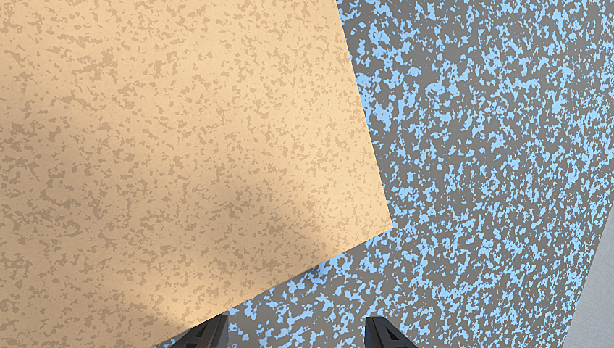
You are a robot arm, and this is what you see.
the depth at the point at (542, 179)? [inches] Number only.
8.2
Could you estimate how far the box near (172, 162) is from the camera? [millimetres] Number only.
111
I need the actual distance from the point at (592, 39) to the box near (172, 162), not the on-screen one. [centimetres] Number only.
23.5
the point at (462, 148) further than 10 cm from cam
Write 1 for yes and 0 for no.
1
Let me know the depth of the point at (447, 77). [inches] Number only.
6.9
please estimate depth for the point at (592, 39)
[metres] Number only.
0.213
